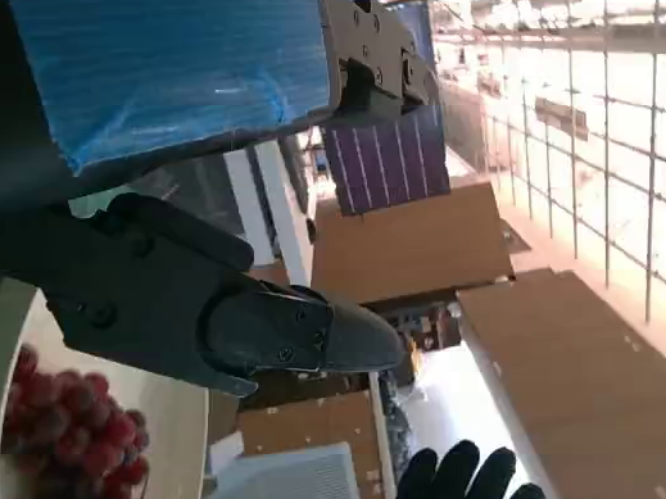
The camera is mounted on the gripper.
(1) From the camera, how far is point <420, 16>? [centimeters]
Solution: 151.4 centimeters
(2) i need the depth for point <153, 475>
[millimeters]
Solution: 399 millimeters
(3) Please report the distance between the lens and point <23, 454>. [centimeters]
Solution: 27.6 centimeters
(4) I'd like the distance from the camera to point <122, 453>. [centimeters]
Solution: 30.2 centimeters
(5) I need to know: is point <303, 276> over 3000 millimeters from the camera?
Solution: nope
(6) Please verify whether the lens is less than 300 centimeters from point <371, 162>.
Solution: yep
